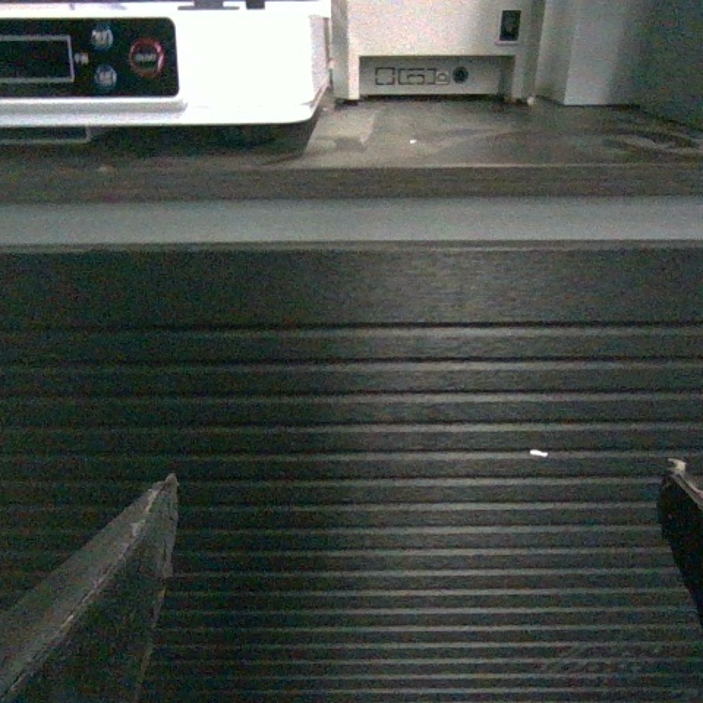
What's the distance from my viewpoint to the scale seen at (243, 66)?
Answer:
295 mm
Vertically, in the tool's frame, how far is it from the tool tip's line to the scale seen at (243, 66)?
Answer:
52 mm up
The scale seen at (243, 66), left of the hand or right of it?
Answer:
left
